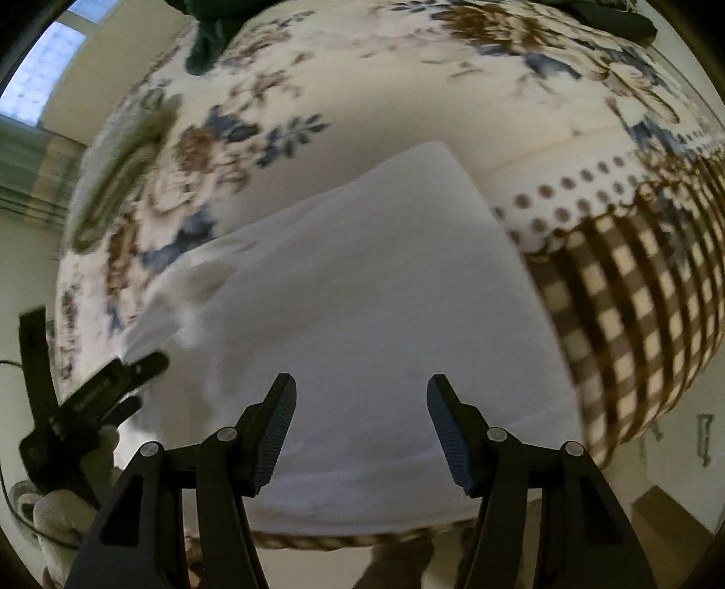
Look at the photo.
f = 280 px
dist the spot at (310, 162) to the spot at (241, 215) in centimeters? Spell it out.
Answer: Seven centimetres.
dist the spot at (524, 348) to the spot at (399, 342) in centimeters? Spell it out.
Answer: Seven centimetres.
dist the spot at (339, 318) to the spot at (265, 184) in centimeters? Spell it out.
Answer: Thirteen centimetres.
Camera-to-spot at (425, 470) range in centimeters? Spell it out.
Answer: Thirteen centimetres.
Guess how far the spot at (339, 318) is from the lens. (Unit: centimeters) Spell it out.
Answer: Seventeen centimetres.
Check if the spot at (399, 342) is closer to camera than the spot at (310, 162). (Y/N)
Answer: Y.
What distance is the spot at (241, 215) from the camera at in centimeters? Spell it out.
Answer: Twenty-one centimetres.
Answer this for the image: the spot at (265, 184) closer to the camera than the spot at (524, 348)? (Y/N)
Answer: N.
